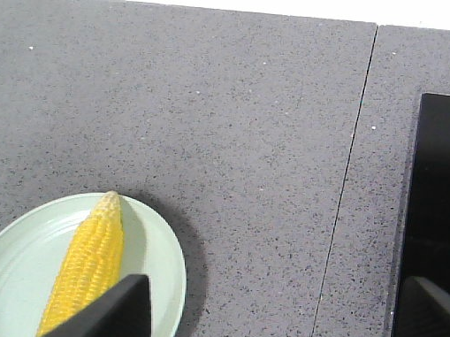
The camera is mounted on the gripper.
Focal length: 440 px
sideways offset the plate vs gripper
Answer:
Left 0.222 m
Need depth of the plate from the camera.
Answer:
0.402 m
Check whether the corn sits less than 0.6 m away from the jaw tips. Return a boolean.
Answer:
True
